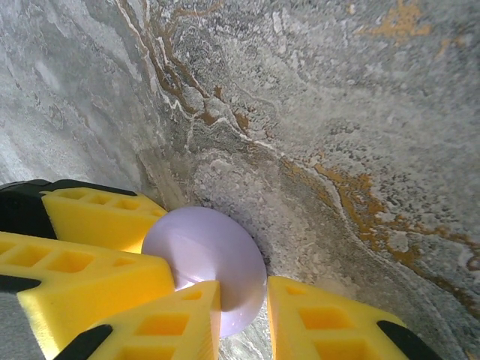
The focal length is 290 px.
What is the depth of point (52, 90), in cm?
18.2
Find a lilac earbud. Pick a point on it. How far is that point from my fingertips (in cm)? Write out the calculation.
Where the fingertips would meet: pixel (244, 291), depth ≈ 9.4 cm
Lilac earbud: pixel (204, 245), depth ≈ 9.7 cm
Forward = object depth − fingertip depth = 9.7 − 9.4 = 0.3 cm
Right of the fingertips ≈ -1.3 cm
Down from the fingertips ≈ -1.4 cm
Straight-line distance = √(forward² + right² + down²) = √(0.3² + (-1.3)² + (-1.4)²) = 1.9 cm
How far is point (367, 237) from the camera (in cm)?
7.7
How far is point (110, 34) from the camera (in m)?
0.12
